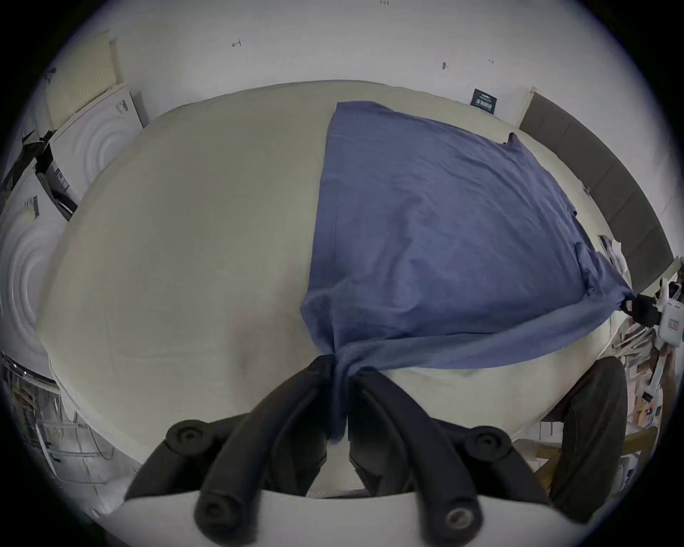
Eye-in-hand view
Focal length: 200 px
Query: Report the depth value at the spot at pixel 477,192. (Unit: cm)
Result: approx. 24.3 cm
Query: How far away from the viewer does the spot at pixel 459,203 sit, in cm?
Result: approx. 22.7 cm
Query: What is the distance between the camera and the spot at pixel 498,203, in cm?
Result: approx. 23.8 cm
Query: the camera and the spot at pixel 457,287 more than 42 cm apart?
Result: no
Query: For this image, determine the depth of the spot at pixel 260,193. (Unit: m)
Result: approx. 0.208 m
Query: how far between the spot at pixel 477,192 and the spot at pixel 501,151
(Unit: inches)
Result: approx. 9.5 in
